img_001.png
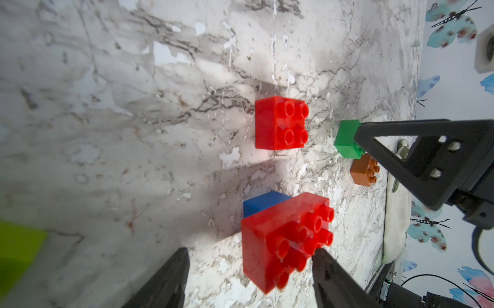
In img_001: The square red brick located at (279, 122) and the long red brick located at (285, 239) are 62 millimetres apart.
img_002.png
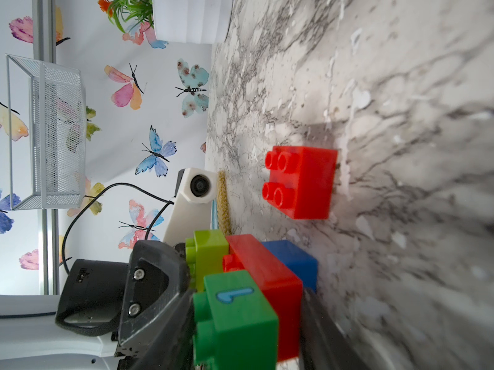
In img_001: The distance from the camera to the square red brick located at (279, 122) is 108 millimetres.
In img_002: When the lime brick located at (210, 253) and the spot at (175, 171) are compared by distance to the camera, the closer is the lime brick located at (210, 253).
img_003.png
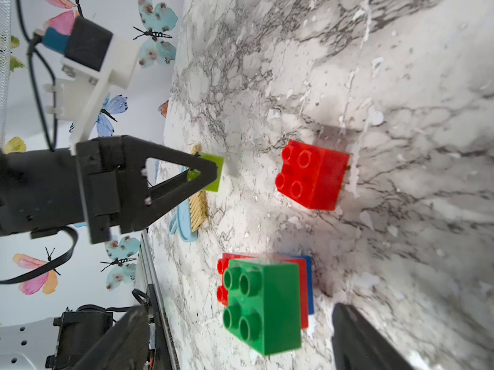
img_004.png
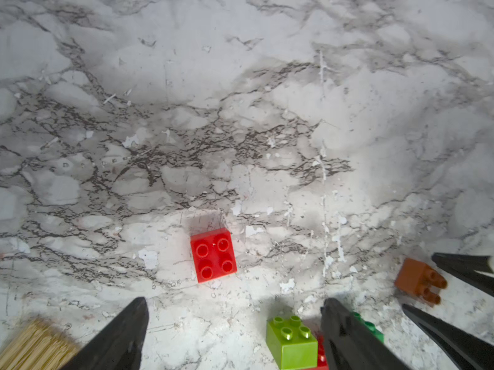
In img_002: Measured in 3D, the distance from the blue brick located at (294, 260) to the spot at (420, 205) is 60 millimetres.
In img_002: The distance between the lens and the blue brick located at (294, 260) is 106 millimetres.
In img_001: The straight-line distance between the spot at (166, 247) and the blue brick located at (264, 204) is 61 millimetres.
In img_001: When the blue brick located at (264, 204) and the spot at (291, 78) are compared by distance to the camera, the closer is the blue brick located at (264, 204).
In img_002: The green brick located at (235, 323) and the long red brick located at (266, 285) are 22 millimetres apart.
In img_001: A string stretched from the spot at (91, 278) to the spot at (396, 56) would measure 489 millimetres.
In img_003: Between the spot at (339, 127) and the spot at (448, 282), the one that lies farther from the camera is the spot at (339, 127).
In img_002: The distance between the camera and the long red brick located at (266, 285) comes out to 81 millimetres.
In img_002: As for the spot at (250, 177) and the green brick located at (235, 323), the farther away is the spot at (250, 177).
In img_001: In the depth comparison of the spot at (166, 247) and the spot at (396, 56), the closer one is the spot at (166, 247).
